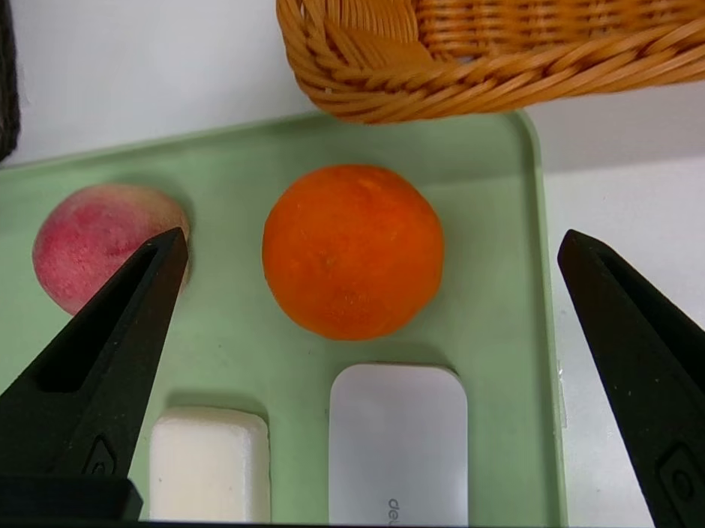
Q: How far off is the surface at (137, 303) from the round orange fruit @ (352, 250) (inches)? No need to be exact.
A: around 4 inches
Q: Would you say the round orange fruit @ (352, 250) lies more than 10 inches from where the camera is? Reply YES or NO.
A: NO
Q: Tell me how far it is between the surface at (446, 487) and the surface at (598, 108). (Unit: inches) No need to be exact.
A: around 7 inches
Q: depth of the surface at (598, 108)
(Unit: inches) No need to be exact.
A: around 9 inches
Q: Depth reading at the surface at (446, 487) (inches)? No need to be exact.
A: around 8 inches
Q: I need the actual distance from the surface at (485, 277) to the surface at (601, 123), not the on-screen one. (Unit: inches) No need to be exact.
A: around 3 inches
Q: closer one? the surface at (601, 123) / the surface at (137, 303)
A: the surface at (137, 303)
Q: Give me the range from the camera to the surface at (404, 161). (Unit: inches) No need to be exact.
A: around 10 inches
